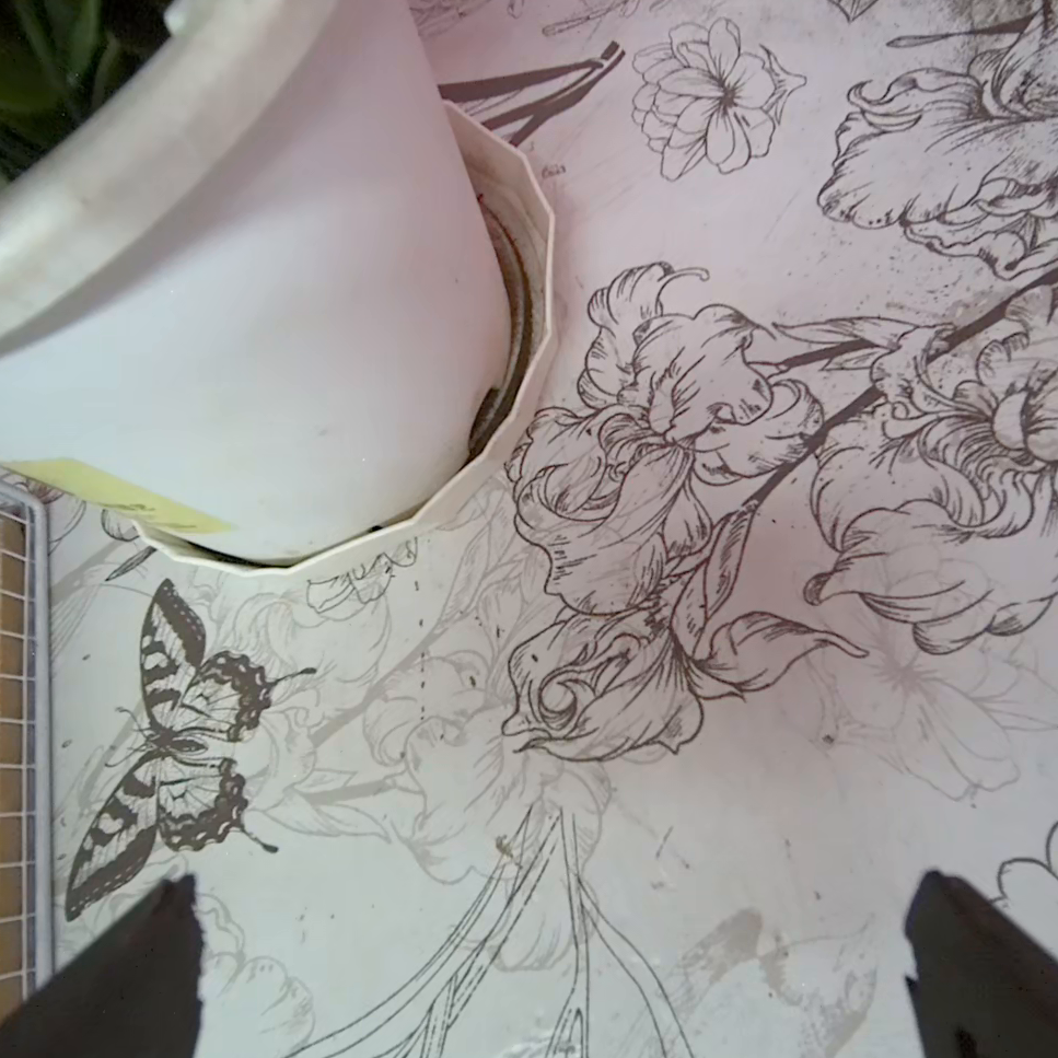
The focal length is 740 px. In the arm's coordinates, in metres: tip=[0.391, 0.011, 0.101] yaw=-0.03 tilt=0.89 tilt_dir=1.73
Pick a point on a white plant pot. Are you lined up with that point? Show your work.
White plant pot: at (224, 318)
Spot straight below the gripper: (646, 892)
Offset right in the image ≈ -0.056 m
Offset up in the image ≈ 0.086 m
Image right, in the arm's axes = (cos(yaw), sin(yaw)) = (cos(-0.03), sin(-0.03)) = (1.000, -0.030)
Image up, in the arm's axes = (-sin(yaw), cos(yaw)) = (0.030, 1.000)
Move = offset right · image right + offset up · image up = -0.056 · (1.000, -0.030) + 0.086 · (0.030, 1.000) = (-0.053, 0.088) m
Target = tip + move = (0.391, 0.011) + (-0.053, 0.088) = (0.338, 0.099) m
Length of the move = √((-0.053)² + 0.088²) = 0.103 m
Lined up (within 0.02 m)? 0.103 ≥ 0.02, so no
